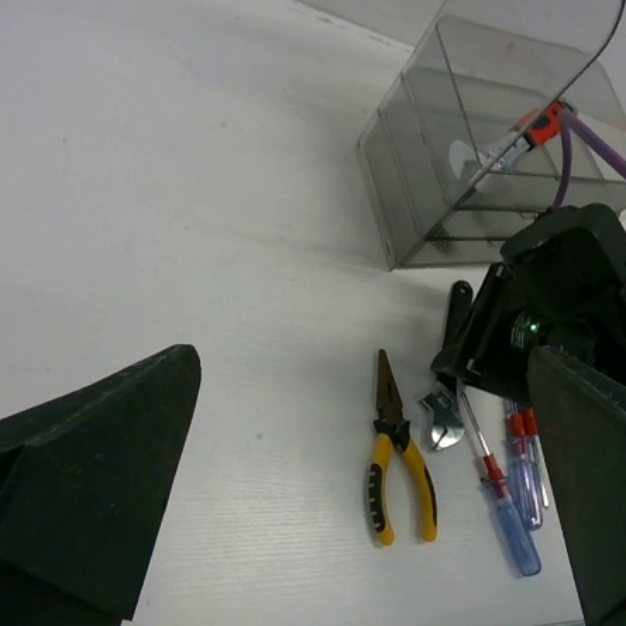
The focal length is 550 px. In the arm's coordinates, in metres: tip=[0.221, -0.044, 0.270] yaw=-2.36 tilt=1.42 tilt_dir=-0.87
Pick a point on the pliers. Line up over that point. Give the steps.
Pliers: pixel (391, 427)
Spot straight below the gripper: (191, 507)
Error right in the picture ≈ 0.150 m
Error up in the picture ≈ 0.071 m
Picture right, in the arm's axes = (cos(yaw), sin(yaw)) = (cos(-2.36), sin(-2.36)) = (-0.710, -0.704)
Picture up, in the arm's axes = (-sin(yaw), cos(yaw)) = (0.704, -0.710)
Move = error right × picture right + error up × picture up = 0.150 × (-0.710, -0.704) + 0.071 × (0.704, -0.710) = (-0.057, -0.156) m
Goal = tip + move = (0.221, -0.044) + (-0.057, -0.156) = (0.164, -0.200) m
Length of the move = √((-0.057)² + (-0.156)²) = 0.166 m
Lined up to begin with (within 0.02 m)? 0.166 ≥ 0.02, so no
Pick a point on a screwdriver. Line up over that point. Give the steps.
Screwdriver: pixel (526, 559)
Spot straight below the gripper: (191, 507)
Error right in the picture ≈ 0.275 m
Error up in the picture ≈ -0.025 m
Picture right, in the arm's axes = (cos(yaw), sin(yaw)) = (cos(-2.36), sin(-2.36)) = (-0.710, -0.704)
Picture up, in the arm's axes = (-sin(yaw), cos(yaw)) = (0.704, -0.710)
Move = error right × picture right + error up × picture up = 0.275 × (-0.710, -0.704) + (-0.025) × (0.704, -0.710) = (-0.213, -0.176) m
Goal = tip + move = (0.221, -0.044) + (-0.213, -0.176) = (0.008, -0.220) m
Length of the move = √((-0.213)² + (-0.176)²) = 0.276 m
Lined up to begin with (within 0.02 m)? 0.276 ≥ 0.02, so no
